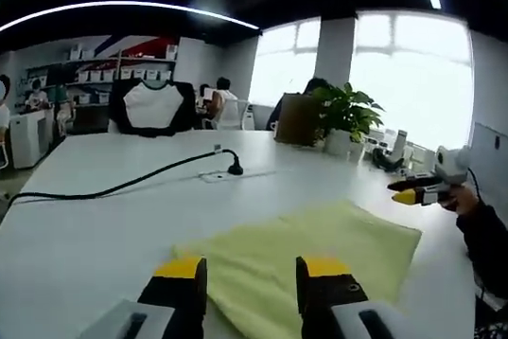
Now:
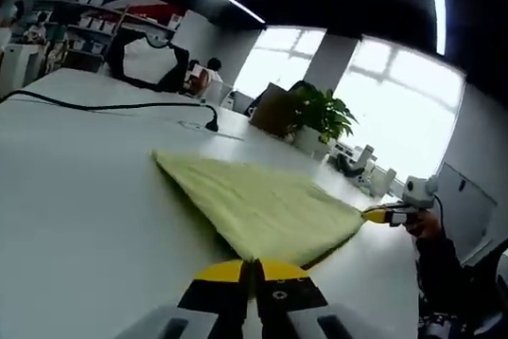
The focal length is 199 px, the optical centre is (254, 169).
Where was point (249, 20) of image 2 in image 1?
[244, 30]
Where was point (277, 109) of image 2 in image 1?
[300, 119]
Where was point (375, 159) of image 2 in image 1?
[411, 145]
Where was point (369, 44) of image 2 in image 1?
[366, 18]
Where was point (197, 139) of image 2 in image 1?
[222, 194]
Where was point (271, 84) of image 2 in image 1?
[285, 94]
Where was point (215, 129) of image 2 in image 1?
[239, 172]
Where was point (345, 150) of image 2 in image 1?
[379, 141]
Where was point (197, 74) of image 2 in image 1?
[209, 97]
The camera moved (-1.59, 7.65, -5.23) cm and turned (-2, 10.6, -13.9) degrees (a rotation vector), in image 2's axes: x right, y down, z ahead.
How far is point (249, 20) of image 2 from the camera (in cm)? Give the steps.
Match in image 1: (244, 30)
Lens distortion: too large to triangulate
Depth by eye ≈ 387.3 cm
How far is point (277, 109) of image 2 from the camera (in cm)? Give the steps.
Match in image 1: (300, 119)
Lens distortion: small
Corrected for the turn = (300, 119) rotated by (2, -10.6, 13.9) degrees = (274, 121)
Disparity in y = 121 - 109 = 12 px
Pixels from centre = 121 - 169 = -48 px
Depth = (focal length × move down - pixels from centre × move ahead) / disparity = (199 × 7.65 - (-48) × (-5.23)) / 12 = (1522.35 - 251.04) / 12 = 1271.31 / 12 = 105.9 cm
